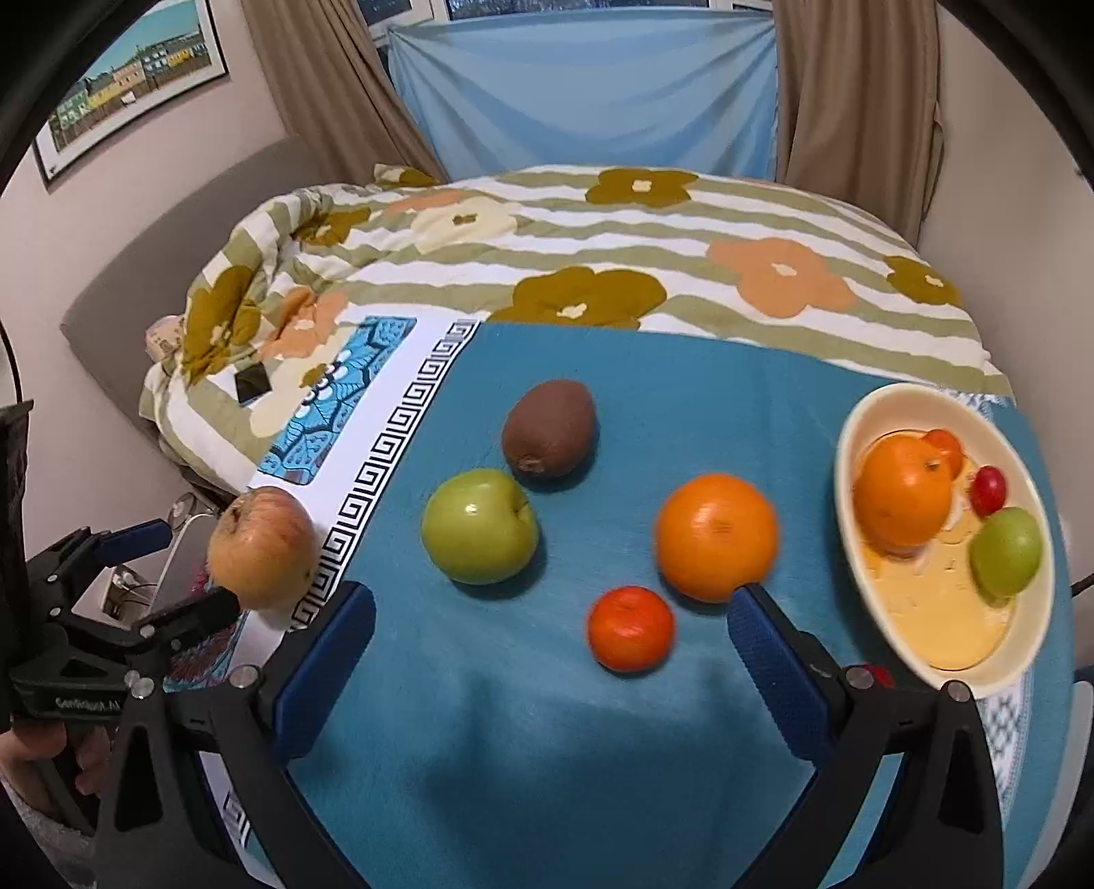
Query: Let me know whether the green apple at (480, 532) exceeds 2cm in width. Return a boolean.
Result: True
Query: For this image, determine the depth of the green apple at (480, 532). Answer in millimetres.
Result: 176mm
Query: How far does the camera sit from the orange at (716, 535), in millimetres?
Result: 160mm
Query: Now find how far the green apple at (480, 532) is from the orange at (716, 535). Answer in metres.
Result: 0.10m
